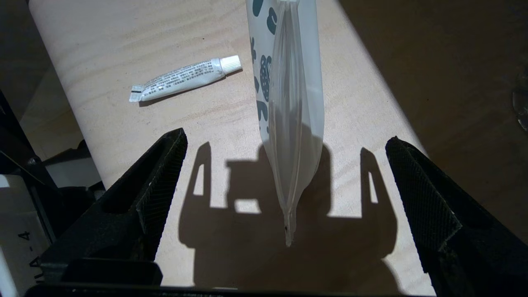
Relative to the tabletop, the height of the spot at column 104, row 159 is 0 centimetres.
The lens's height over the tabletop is 17 centimetres.
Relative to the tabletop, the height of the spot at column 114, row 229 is 10 centimetres.
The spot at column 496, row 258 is 11 centimetres above the tabletop.
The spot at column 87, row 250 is 11 centimetres above the tabletop.
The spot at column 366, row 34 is 0 centimetres above the tabletop.
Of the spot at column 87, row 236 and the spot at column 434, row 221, the spot at column 87, row 236 is higher.
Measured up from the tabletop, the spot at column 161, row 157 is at 8 centimetres.
